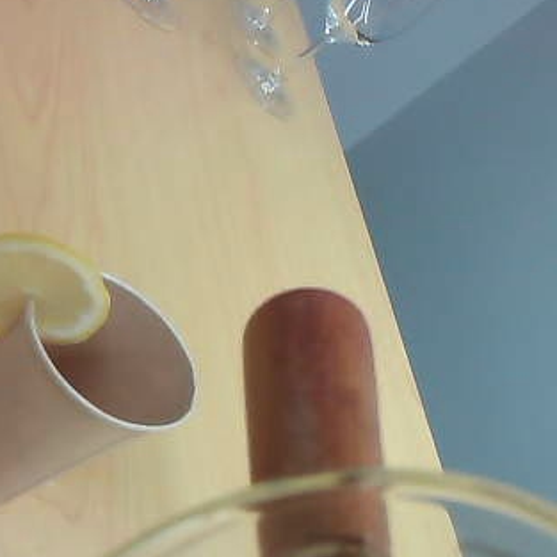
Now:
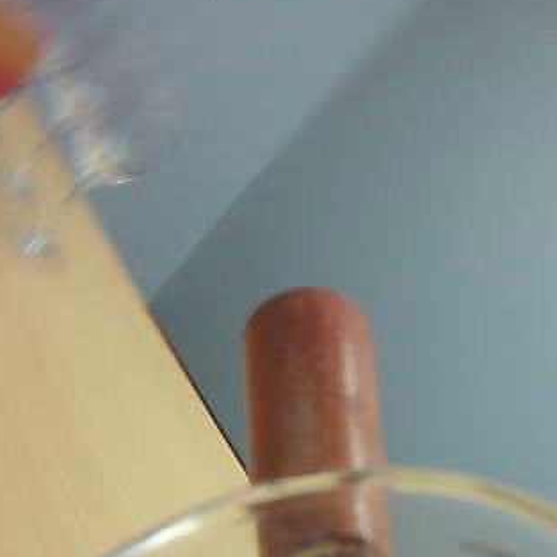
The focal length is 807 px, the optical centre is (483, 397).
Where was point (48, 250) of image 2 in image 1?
[278, 94]
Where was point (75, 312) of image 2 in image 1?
[290, 163]
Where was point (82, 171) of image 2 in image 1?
[321, 28]
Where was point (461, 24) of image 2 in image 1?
out of view
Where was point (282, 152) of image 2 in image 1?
[484, 52]
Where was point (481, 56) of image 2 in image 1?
out of view
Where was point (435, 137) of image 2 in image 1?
out of view
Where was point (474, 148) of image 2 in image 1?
out of view
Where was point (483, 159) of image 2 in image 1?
out of view
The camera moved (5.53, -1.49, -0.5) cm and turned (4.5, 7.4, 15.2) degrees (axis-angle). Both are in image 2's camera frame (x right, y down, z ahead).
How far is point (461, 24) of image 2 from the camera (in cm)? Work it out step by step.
Match in image 1: out of view, so can't triangulate
Depth by eye ~ 213.4 cm
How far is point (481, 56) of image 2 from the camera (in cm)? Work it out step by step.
Match in image 1: out of view, so can't triangulate
Depth by eye ~ 207.6 cm
